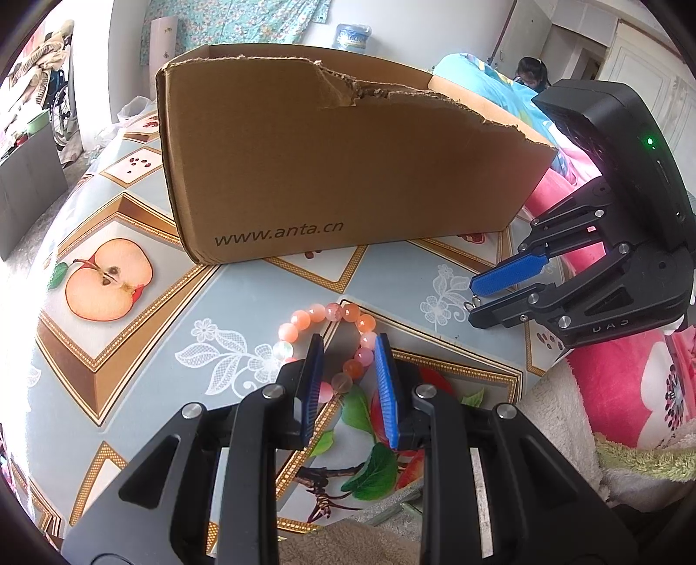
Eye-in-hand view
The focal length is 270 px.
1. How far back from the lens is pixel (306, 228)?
15.2 centimetres
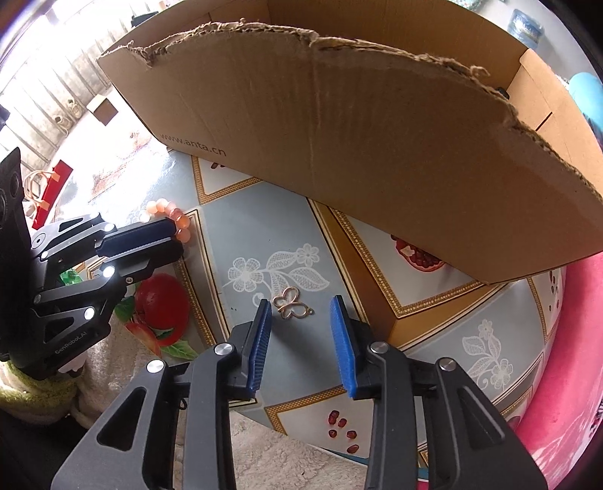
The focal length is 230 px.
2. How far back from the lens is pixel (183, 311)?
13.2 centimetres
